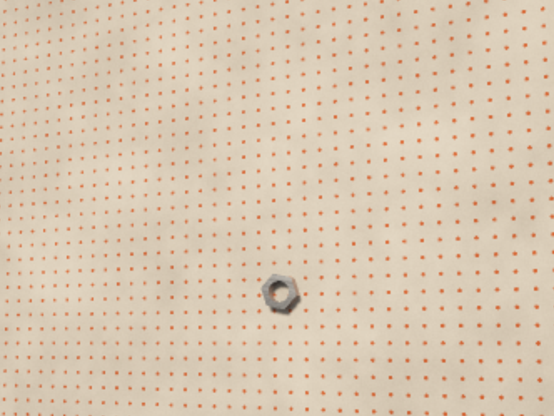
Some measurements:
- please estimate depth for the nut seen at (x=272, y=284)
(1) 112 mm
(2) 183 mm
(3) 299 mm
(4) 488 mm
- (3) 299 mm
- Report the depth value at point (x=99, y=94).
(1) 717 mm
(2) 352 mm
- (2) 352 mm
- Tell me how far into the scene point (x=87, y=234) sits, measured from the camera.
(1) 337 mm
(2) 715 mm
(3) 159 mm
- (1) 337 mm
- Range to point (x=75, y=388)?
(1) 162 mm
(2) 320 mm
- (2) 320 mm
- Give the depth of point (x=75, y=246) relative to the camera.
(1) 101 mm
(2) 337 mm
(3) 151 mm
(4) 226 mm
- (2) 337 mm
- Between the nut seen at (x=272, y=284) and point (x=87, y=234), what's the distance?
(1) 113 mm
(2) 53 mm
(3) 243 mm
(4) 522 mm
- (1) 113 mm
- Tell me the distance from the camera to point (x=222, y=343).
(1) 516 mm
(2) 304 mm
- (2) 304 mm
- Does point (x=319, y=176) lie beyond 560 mm of the camera?
(1) No
(2) Yes
- (1) No
